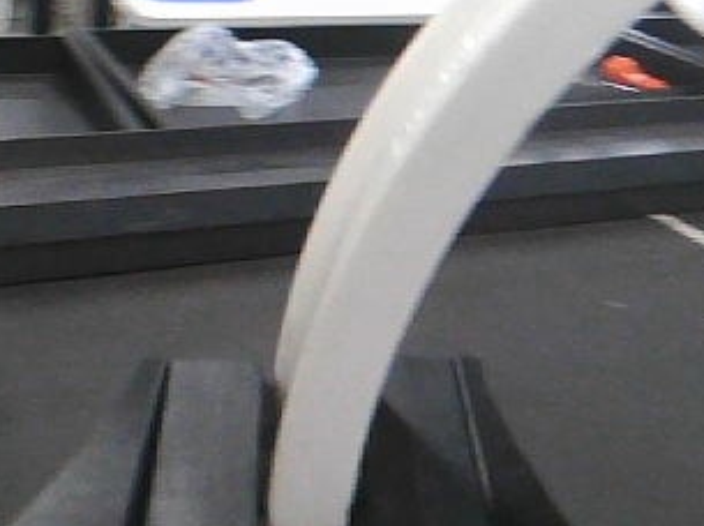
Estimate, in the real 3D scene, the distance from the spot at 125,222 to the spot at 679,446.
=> 46.8 cm
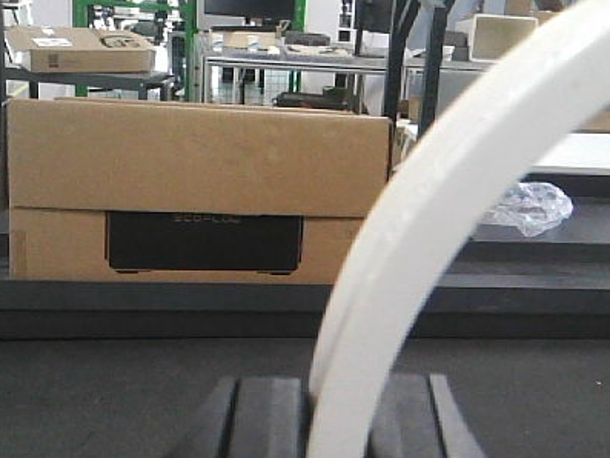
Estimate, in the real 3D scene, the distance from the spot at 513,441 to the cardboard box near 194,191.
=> 45.4 cm
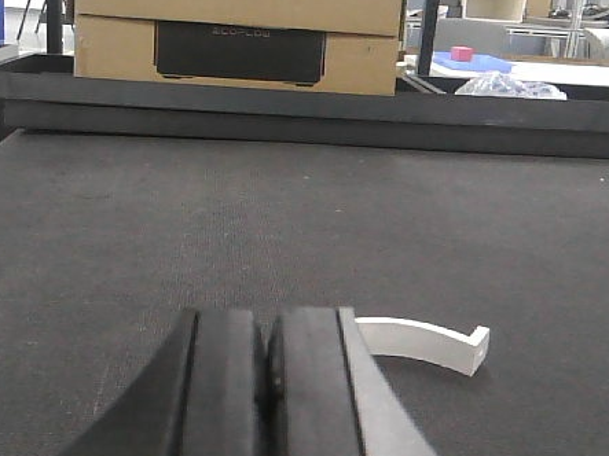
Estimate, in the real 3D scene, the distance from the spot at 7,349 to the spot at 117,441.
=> 38.3 cm
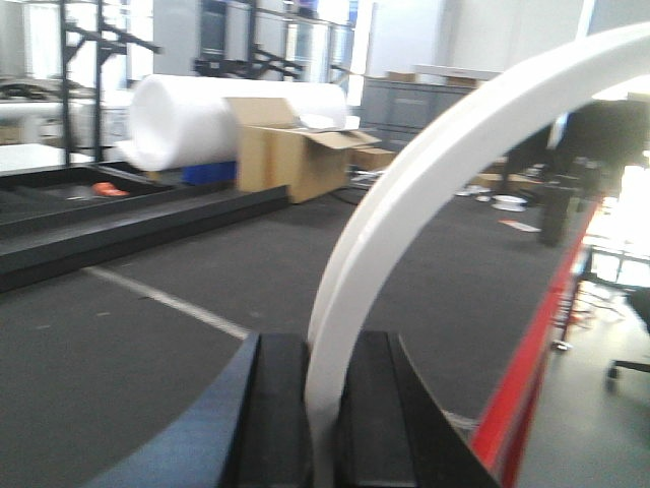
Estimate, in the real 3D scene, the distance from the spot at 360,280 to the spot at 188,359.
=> 76.0 cm
